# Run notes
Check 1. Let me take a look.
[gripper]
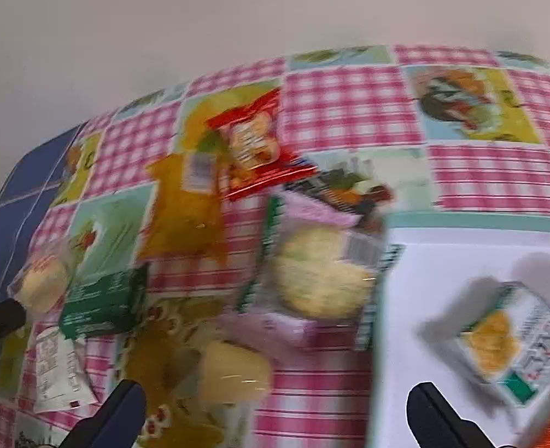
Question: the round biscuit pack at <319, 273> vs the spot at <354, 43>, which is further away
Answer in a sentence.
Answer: In terms of distance to the camera, between the round biscuit pack at <319, 273> and the spot at <354, 43> the larger belongs to the spot at <354, 43>.

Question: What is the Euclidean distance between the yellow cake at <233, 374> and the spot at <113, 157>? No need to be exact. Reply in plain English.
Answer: Straight-line distance, the yellow cake at <233, 374> to the spot at <113, 157>: 0.32 metres.

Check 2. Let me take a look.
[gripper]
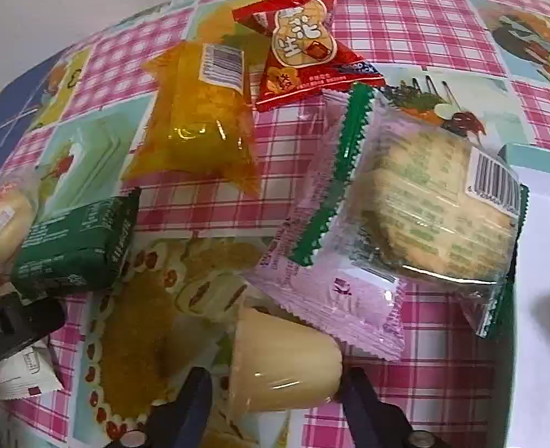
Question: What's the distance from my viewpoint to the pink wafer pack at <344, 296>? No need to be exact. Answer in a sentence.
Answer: From the lens, the pink wafer pack at <344, 296> is about 0.11 metres away.

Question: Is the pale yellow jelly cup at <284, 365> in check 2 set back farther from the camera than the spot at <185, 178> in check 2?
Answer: no

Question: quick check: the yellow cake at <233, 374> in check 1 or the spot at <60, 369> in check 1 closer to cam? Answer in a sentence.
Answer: Between the yellow cake at <233, 374> in check 1 and the spot at <60, 369> in check 1, the one more in the foreground is the yellow cake at <233, 374> in check 1.

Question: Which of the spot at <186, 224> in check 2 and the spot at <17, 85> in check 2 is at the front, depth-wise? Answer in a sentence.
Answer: Weighing the spot at <186, 224> in check 2 against the spot at <17, 85> in check 2 for camera distance, the nearer is the spot at <186, 224> in check 2.

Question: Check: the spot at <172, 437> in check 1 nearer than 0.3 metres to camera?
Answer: yes

